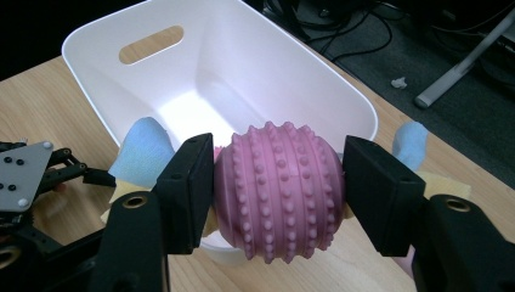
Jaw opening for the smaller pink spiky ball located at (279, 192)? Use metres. I'd say 0.045 m.
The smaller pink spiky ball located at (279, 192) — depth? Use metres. Depth: 0.087 m.
